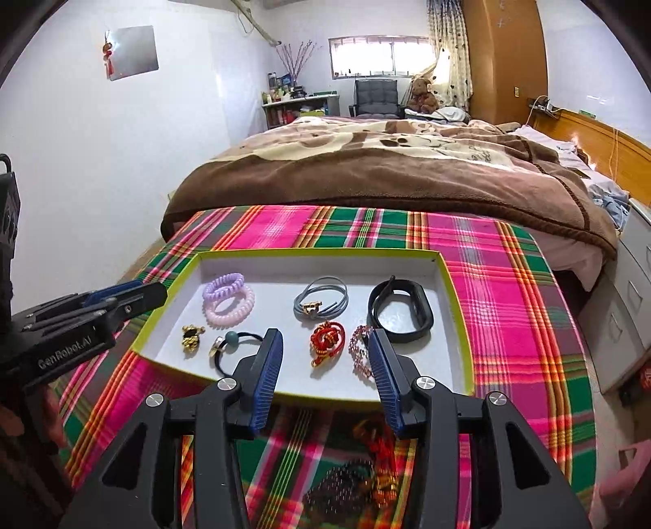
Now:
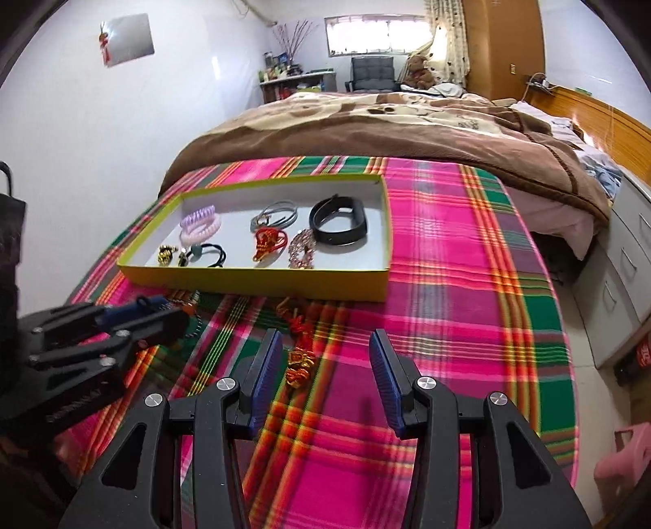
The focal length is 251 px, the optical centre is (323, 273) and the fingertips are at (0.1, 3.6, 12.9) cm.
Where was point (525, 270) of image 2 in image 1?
[567, 352]
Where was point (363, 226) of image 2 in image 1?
[431, 323]
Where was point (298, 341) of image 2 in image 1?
[378, 461]
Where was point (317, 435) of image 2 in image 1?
out of view
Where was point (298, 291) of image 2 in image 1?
[372, 408]
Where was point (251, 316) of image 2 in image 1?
[319, 434]
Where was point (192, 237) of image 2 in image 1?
[222, 318]
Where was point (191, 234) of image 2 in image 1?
[219, 313]
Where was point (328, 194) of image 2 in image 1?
[384, 275]
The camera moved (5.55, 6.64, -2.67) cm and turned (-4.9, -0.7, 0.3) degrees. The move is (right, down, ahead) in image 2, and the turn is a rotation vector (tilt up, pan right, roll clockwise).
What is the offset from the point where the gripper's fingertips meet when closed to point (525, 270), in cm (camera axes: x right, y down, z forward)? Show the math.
Same point in image 1: (567, 352)
Lens distortion: too large to triangulate
Depth by eye ≈ 17.5 cm
Right of the camera ≈ 18.5 cm
Down from the camera ≈ -0.3 cm
Offset = (right, down, depth) − fingertips = (18.5, -0.3, 17.5) − (0.1, 3.6, 12.9) = (18.4, -3.9, 4.6) cm
If I closed now, would that point be between the fingertips? no
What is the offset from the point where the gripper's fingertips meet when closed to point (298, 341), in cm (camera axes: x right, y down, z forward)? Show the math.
Same point in image 1: (378, 461)
Lens distortion: too large to triangulate
Depth by eye ≈ 16.4 cm
Right of the camera ≈ -1.7 cm
Down from the camera ≈ 4.6 cm
Offset = (right, down, depth) − fingertips = (-1.7, 4.6, 16.4) − (0.1, 3.6, 12.9) = (-1.8, 1.0, 3.5) cm
If I closed now, would that point be between the fingertips? no
